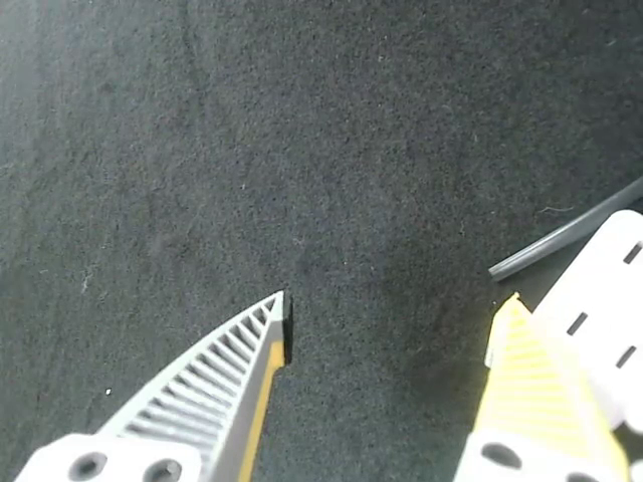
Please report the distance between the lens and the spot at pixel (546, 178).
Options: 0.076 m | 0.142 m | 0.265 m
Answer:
0.142 m
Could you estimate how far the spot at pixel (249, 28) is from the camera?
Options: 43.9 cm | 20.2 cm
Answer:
20.2 cm
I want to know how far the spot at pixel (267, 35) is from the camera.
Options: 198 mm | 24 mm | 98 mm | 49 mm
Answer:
198 mm
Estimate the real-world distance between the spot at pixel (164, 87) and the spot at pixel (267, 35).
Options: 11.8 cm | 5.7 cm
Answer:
5.7 cm
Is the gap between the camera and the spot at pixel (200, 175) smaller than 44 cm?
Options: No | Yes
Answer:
Yes
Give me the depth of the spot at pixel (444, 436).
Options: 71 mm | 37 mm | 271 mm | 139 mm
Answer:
139 mm
